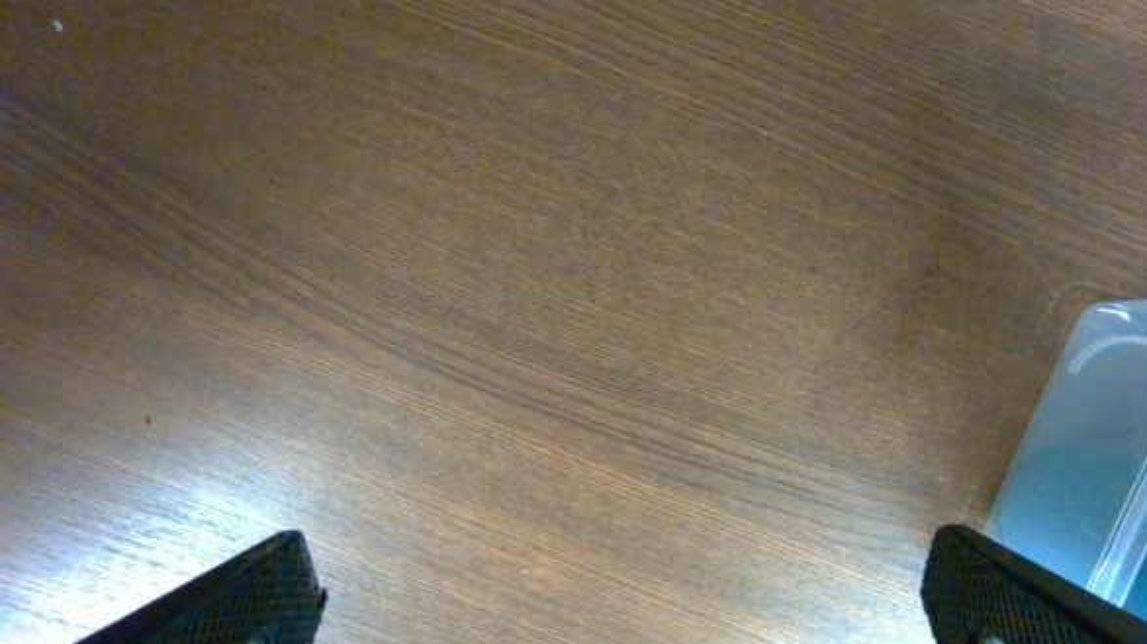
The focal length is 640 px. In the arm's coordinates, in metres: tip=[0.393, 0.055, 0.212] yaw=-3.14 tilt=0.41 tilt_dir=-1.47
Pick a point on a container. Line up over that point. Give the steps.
Container: pixel (1124, 502)
Going straight down, the gripper lands at: (643, 386)
Gap right in the picture ≈ 0.162 m
Gap up in the picture ≈ -0.023 m
Picture right, in the arm's axes = (cos(yaw), sin(yaw)) = (cos(-3.14), sin(-3.14)) = (-1.000, -0.002)
Picture up, in the arm's axes = (-sin(yaw), cos(yaw)) = (0.002, -1.000)
Move = gap right × picture right + gap up × picture up = 0.162 × (-1.000, -0.002) + (-0.023) × (0.002, -1.000) = (-0.162, 0.023) m
Target = tip + move = (0.393, 0.055) + (-0.162, 0.023) = (0.231, 0.078) m
Distance to move = √((-0.162)² + 0.023²) = 0.164 m
Lined up already (within 0.02 m)? 0.164 ≥ 0.02, so no
